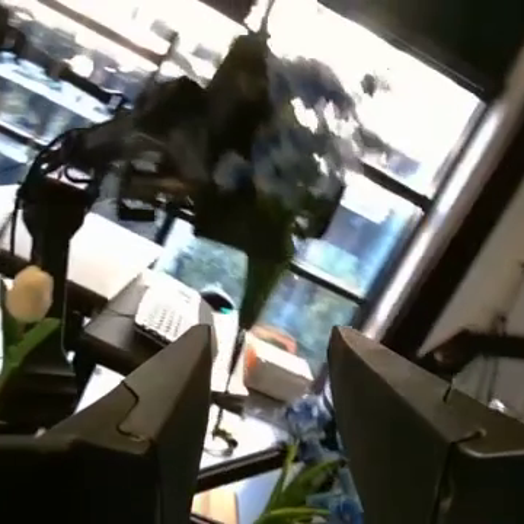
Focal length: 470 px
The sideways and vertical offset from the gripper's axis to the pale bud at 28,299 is 16.6 centimetres left and 9.3 centimetres down.
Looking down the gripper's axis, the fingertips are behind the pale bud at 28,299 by 23.7 centimetres.
